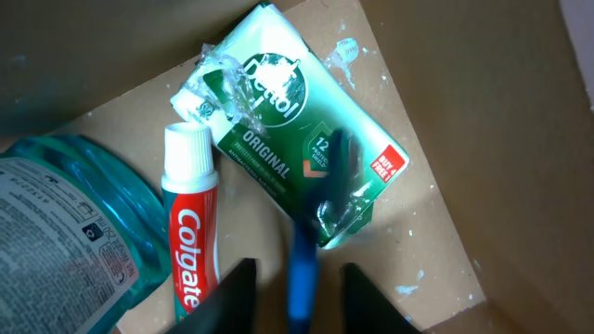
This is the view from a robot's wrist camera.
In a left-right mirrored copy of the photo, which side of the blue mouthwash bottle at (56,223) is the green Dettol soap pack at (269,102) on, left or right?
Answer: left
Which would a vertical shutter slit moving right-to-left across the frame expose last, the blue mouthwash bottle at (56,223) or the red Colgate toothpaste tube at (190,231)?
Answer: the blue mouthwash bottle
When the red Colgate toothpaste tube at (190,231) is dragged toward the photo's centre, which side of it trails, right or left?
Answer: left
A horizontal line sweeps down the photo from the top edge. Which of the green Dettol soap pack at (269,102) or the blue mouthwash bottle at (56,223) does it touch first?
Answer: the green Dettol soap pack
